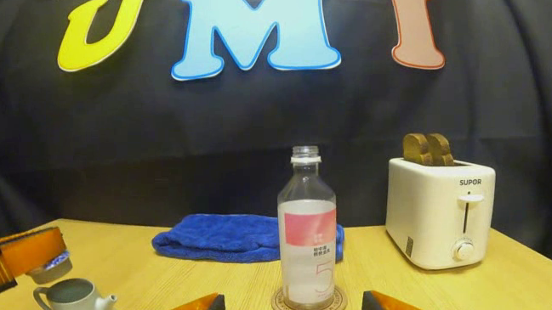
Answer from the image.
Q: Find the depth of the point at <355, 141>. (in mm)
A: The point at <355, 141> sits about 526 millimeters away.
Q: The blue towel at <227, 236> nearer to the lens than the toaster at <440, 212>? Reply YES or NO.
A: NO
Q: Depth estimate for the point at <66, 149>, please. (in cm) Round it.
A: Approximately 57 centimeters.
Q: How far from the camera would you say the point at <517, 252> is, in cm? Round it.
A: 28 centimeters from the camera.
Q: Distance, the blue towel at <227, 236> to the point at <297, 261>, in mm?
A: About 217 millimeters, straight-line.
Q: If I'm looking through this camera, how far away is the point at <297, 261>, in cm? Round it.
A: It's 23 centimeters away.
